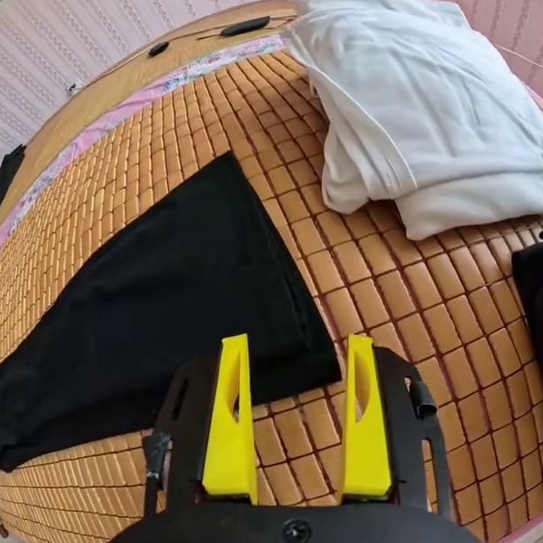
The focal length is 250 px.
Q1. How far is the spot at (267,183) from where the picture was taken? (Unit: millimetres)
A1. 262

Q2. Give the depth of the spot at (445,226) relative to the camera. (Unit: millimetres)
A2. 175

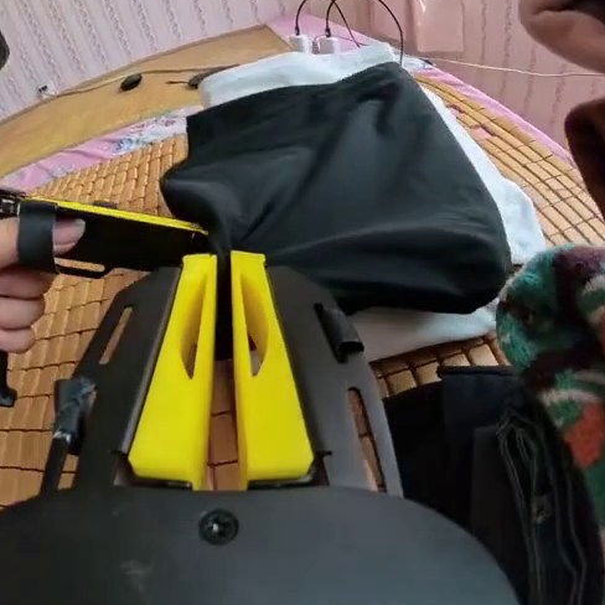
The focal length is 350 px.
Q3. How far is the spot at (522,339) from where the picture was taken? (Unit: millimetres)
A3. 162

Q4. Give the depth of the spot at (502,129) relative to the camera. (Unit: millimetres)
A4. 458

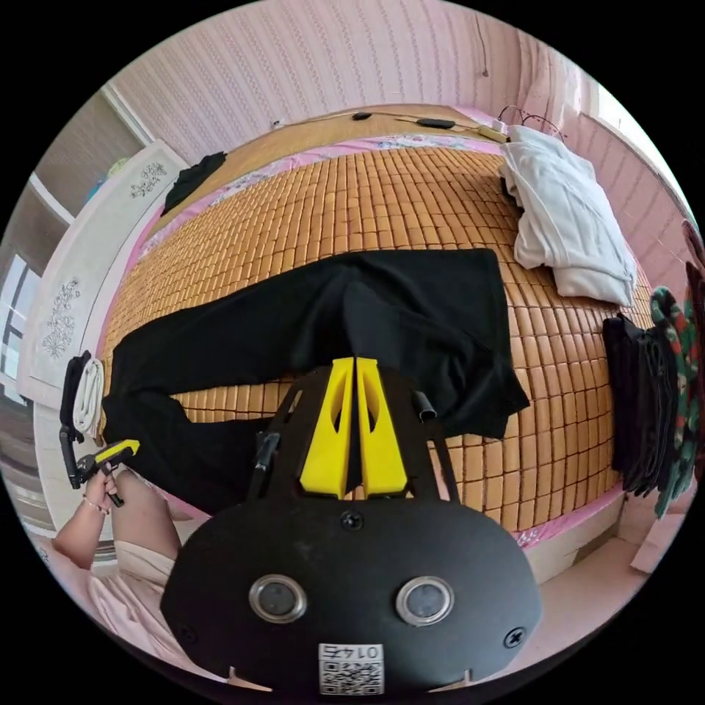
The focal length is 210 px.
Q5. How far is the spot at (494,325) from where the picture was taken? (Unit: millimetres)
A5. 209

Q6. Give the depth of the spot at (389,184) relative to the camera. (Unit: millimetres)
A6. 327

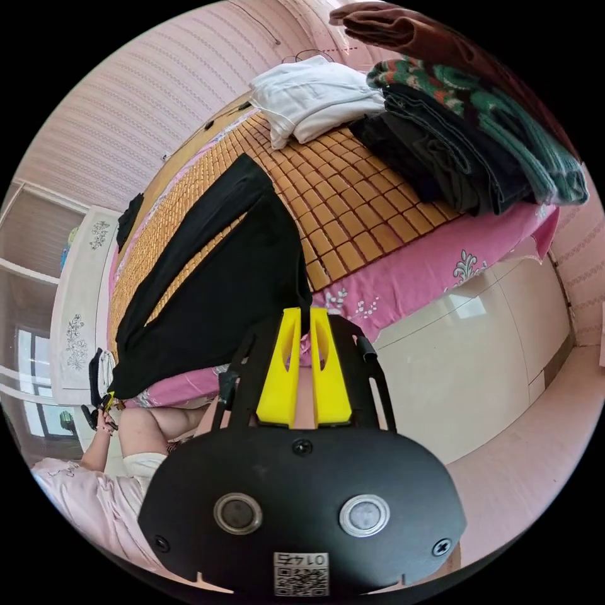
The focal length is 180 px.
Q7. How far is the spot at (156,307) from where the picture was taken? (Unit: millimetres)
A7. 402

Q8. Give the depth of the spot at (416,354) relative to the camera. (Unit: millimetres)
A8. 586

